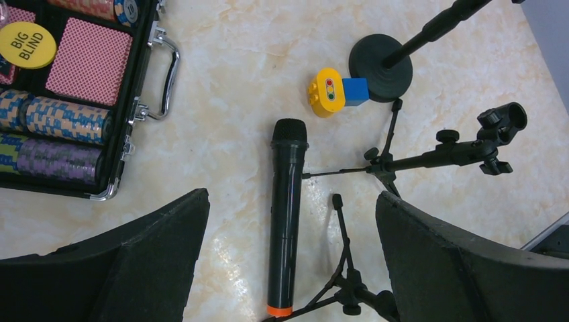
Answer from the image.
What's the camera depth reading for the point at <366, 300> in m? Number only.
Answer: 0.309
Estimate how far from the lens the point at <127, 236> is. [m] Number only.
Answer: 0.087
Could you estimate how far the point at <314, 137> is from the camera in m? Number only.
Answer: 0.418
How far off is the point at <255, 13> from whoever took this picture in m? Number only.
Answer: 0.415
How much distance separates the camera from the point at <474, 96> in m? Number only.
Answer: 0.518
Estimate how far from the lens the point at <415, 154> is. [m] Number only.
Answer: 0.466
